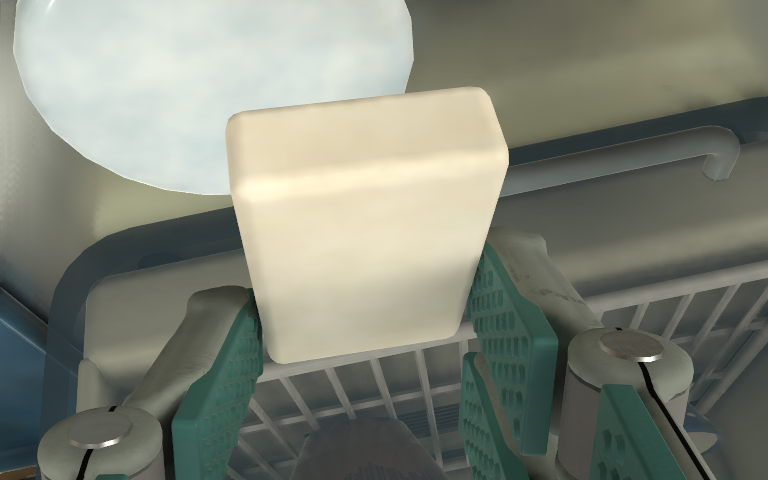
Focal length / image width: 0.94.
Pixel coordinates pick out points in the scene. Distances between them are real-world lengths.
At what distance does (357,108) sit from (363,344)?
5.7 centimetres

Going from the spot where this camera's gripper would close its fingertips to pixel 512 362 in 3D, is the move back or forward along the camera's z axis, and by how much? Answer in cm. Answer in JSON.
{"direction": "back", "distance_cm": 2.3}

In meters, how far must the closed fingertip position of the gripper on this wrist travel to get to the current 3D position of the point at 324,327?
0.01

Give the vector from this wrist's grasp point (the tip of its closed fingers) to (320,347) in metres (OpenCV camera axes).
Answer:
(-0.009, -0.003, 0.015)

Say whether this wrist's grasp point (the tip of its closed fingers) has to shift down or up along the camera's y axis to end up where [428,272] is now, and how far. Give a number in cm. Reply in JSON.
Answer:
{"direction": "up", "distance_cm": 1.8}

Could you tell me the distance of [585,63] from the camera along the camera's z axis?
11.35 inches

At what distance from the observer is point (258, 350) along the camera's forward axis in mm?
142

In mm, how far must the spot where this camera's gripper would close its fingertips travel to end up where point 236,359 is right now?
22

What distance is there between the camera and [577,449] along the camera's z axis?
0.296 ft

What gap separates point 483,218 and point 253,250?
0.04 metres

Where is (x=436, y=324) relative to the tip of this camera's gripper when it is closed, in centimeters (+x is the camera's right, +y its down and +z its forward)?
(1.4, -0.7, 1.6)

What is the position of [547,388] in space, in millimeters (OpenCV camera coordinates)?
(22, 20, 96)

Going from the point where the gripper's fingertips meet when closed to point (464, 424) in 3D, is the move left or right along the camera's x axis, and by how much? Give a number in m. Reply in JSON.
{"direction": "right", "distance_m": 0.020}

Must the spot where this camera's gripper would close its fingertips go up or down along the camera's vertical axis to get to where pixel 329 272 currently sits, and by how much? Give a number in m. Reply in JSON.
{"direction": "up", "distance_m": 0.019}

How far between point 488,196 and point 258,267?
0.04 metres

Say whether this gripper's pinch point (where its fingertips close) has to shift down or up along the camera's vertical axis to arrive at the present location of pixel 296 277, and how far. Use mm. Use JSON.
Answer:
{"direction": "up", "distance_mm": 18}

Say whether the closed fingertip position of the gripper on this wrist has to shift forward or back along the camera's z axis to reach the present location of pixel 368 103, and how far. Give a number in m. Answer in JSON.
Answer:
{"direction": "back", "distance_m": 0.023}

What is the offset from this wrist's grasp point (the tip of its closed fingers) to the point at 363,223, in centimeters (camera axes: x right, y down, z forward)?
(0.1, -2.6, -2.0)

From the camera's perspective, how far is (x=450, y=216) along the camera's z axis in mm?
111

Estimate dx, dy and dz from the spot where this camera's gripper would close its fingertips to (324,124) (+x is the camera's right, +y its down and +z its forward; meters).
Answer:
(-0.005, -0.040, -0.025)
